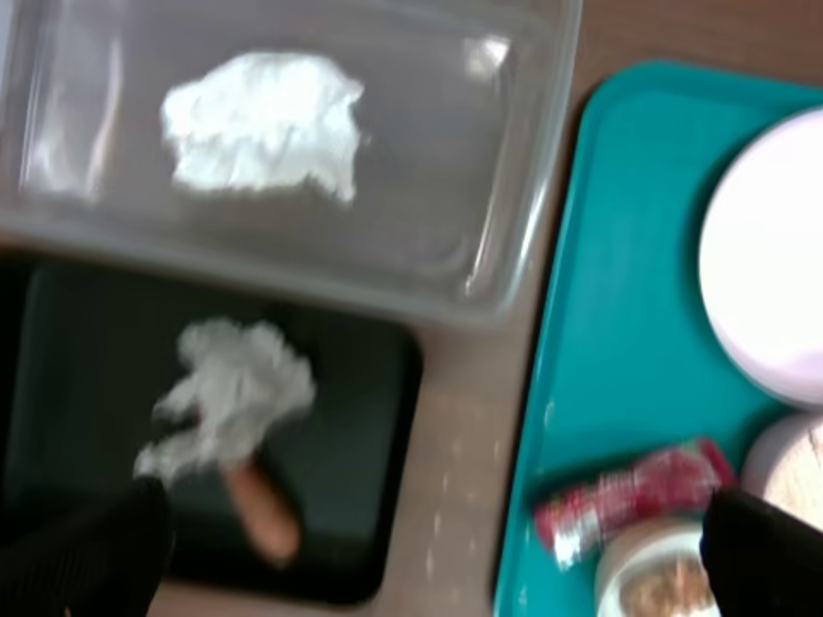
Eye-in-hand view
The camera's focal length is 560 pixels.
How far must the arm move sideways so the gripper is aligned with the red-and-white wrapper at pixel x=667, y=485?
5.6 inches to the right

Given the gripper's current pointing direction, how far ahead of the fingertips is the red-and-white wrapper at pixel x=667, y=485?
7.5 inches

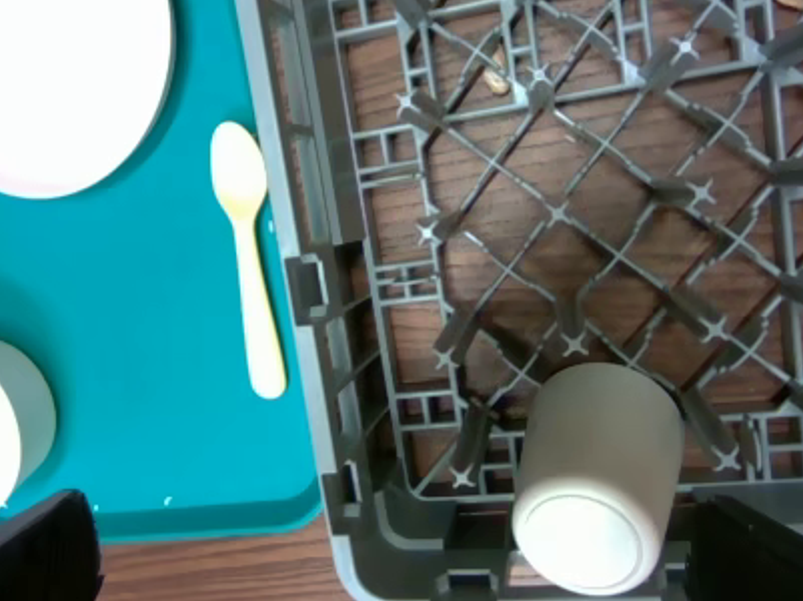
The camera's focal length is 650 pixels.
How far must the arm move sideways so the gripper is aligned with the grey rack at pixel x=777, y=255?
7.2 inches to the right

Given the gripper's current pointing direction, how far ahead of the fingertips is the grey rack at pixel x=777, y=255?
8.6 inches

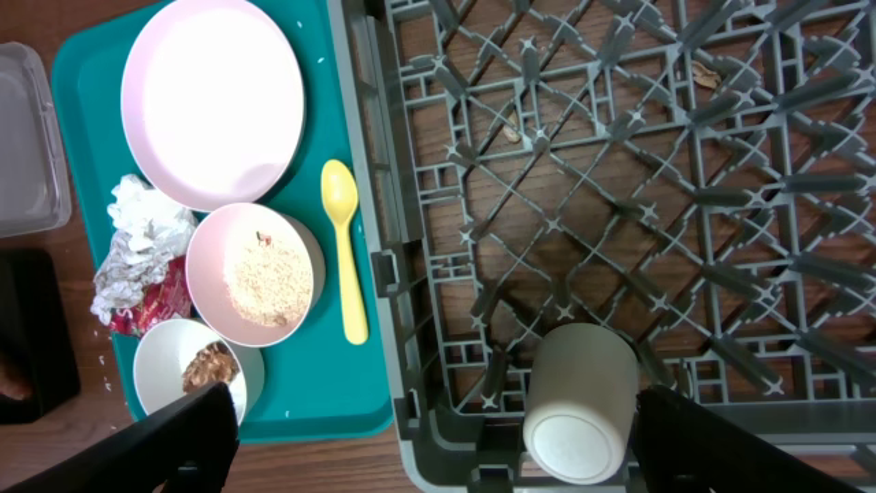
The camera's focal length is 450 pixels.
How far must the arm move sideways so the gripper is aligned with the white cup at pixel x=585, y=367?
3.6 inches to the right

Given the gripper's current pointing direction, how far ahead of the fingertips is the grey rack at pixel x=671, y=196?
9.1 inches

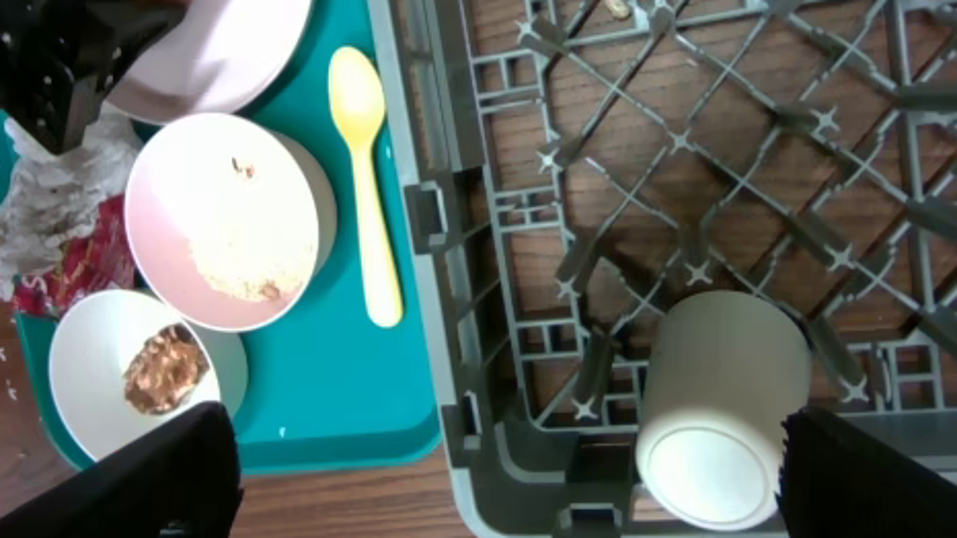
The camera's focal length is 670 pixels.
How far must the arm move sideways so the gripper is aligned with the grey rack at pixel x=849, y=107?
6.3 inches to the right

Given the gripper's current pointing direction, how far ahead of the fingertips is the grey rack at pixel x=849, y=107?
9.2 inches

